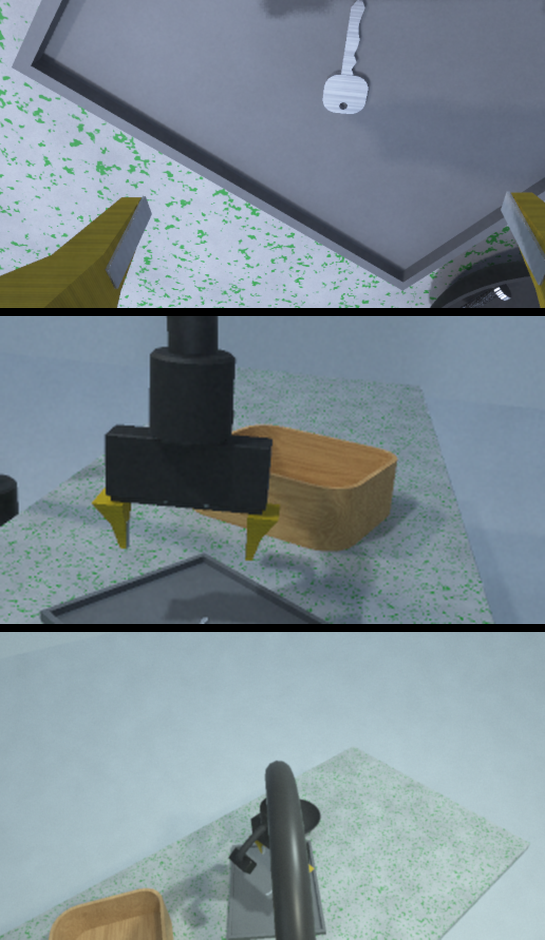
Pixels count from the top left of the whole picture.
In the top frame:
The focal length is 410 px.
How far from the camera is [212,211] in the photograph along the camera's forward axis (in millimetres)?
252

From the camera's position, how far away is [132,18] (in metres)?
0.181

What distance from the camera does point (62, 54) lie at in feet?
0.640

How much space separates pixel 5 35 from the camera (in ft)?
0.641

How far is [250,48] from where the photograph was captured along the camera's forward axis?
183 millimetres

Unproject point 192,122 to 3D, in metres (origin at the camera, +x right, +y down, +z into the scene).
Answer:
(-0.039, -0.016, 0.211)

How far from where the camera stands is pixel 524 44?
16.8 centimetres

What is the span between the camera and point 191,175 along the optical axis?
23.6cm

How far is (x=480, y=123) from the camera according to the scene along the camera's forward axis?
0.637 ft
